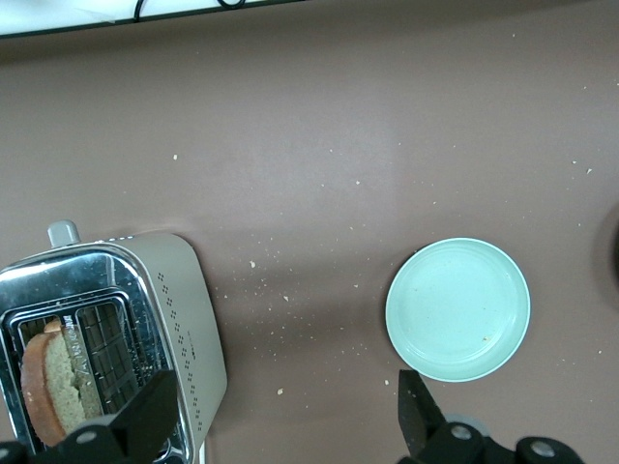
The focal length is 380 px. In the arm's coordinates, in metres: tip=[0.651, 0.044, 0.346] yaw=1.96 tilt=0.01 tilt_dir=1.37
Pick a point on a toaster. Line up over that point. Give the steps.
Toaster: pixel (128, 297)
Spot straight below the gripper: (303, 257)
Error right in the picture ≈ -0.153 m
Error up in the picture ≈ -0.004 m
Picture right, in the arm's axes = (cos(yaw), sin(yaw)) = (cos(1.96), sin(1.96)) = (-0.379, 0.925)
Picture up, in the arm's axes = (-sin(yaw), cos(yaw)) = (-0.925, -0.379)
Move = error right * picture right + error up * picture up = -0.153 * (-0.379, 0.925) + (-0.004) * (-0.925, -0.379) = (0.062, -0.140) m
Goal = tip + move = (0.651, 0.044) + (0.062, -0.140) = (0.713, -0.096) m
Distance to move = sqrt(0.062^2 + (-0.140)^2) = 0.153 m
Already lined up (within 0.02 m)? 0.153 >= 0.02, so no
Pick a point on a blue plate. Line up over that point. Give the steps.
Blue plate: pixel (458, 302)
Spot straight below the gripper: (303, 257)
Error right in the picture ≈ 0.215 m
Error up in the picture ≈ -0.068 m
Picture right, in the arm's axes = (cos(yaw), sin(yaw)) = (cos(1.96), sin(1.96)) = (-0.379, 0.925)
Picture up, in the arm's axes = (-sin(yaw), cos(yaw)) = (-0.925, -0.379)
Move = error right * picture right + error up * picture up = 0.215 * (-0.379, 0.925) + (-0.068) * (-0.925, -0.379) = (-0.019, 0.225) m
Goal = tip + move = (0.651, 0.044) + (-0.019, 0.225) = (0.632, 0.269) m
Distance to move = sqrt((-0.019)^2 + 0.225^2) = 0.226 m
Already lined up (within 0.02 m)? 0.226 >= 0.02, so no
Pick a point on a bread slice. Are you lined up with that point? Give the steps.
Bread slice: pixel (54, 408)
Spot straight below the gripper: (303, 257)
Error right in the picture ≈ -0.200 m
Error up in the picture ≈ -0.085 m
Picture right, in the arm's axes = (cos(yaw), sin(yaw)) = (cos(1.96), sin(1.96)) = (-0.379, 0.925)
Picture up, in the arm's axes = (-sin(yaw), cos(yaw)) = (-0.925, -0.379)
Move = error right * picture right + error up * picture up = -0.200 * (-0.379, 0.925) + (-0.085) * (-0.925, -0.379) = (0.154, -0.153) m
Goal = tip + move = (0.651, 0.044) + (0.154, -0.153) = (0.805, -0.109) m
Distance to move = sqrt(0.154^2 + (-0.153)^2) = 0.217 m
Lined up (within 0.02 m)? 0.217 >= 0.02, so no
